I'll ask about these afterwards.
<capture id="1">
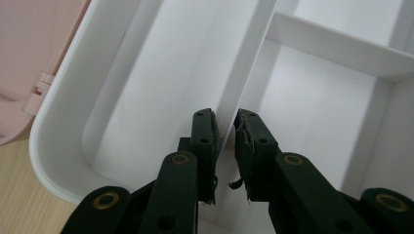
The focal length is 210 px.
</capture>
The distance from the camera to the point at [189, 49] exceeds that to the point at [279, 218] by 9 centimetres.
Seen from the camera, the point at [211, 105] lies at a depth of 16 centimetres.
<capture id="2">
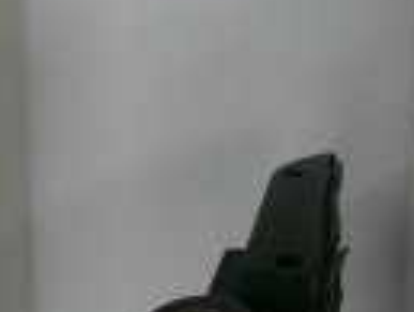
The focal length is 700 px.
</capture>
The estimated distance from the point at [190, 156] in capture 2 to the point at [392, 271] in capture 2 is 4 centimetres.
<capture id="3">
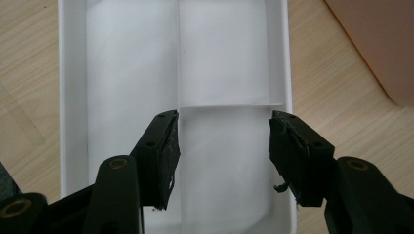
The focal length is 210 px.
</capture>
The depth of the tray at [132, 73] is 17 centimetres.
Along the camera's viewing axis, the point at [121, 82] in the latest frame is 17 centimetres out.
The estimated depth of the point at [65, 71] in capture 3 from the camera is 14 centimetres.
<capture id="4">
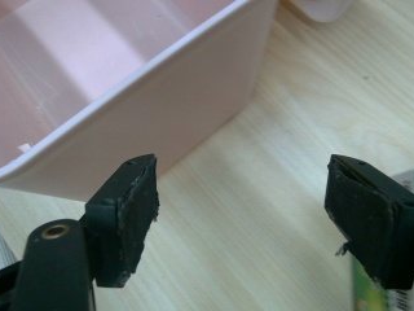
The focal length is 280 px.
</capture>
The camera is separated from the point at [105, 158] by 12 centimetres.
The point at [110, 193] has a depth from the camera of 7 centimetres.
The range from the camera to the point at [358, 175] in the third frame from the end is 13 centimetres.
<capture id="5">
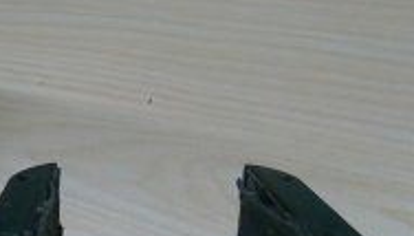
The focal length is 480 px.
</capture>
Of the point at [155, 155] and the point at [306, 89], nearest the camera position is the point at [155, 155].
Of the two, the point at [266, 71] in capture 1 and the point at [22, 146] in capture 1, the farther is the point at [22, 146] in capture 1.
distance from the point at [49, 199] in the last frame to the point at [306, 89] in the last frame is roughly 20 centimetres
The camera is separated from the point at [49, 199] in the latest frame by 9 centimetres.
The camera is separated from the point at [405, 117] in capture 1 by 13 centimetres.
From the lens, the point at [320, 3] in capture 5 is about 32 centimetres away.
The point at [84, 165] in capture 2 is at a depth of 14 centimetres.
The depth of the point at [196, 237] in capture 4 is 20 centimetres.
